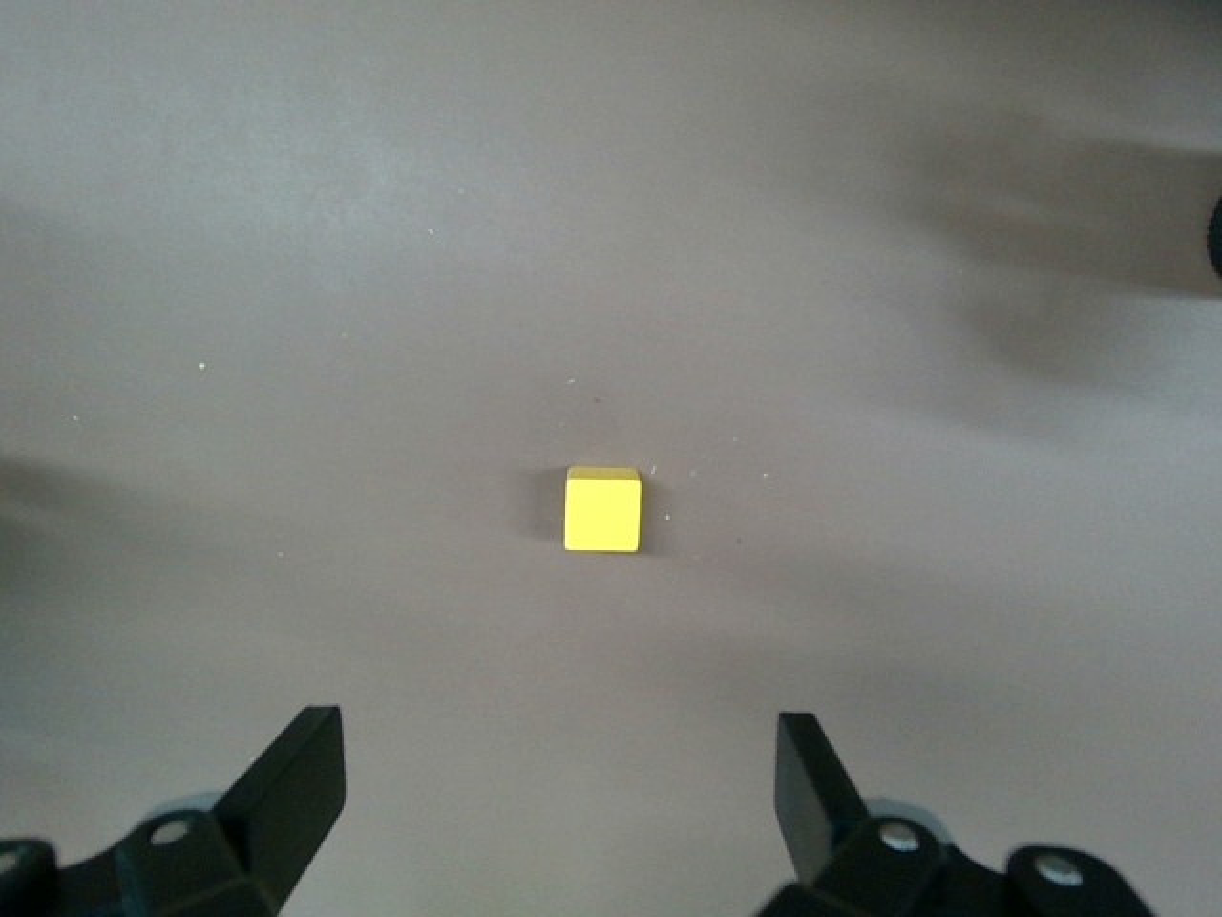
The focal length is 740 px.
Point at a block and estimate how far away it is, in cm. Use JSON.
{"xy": [604, 511], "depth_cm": 49.3}
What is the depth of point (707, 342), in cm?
52.5
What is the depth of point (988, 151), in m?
0.503
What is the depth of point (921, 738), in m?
0.574
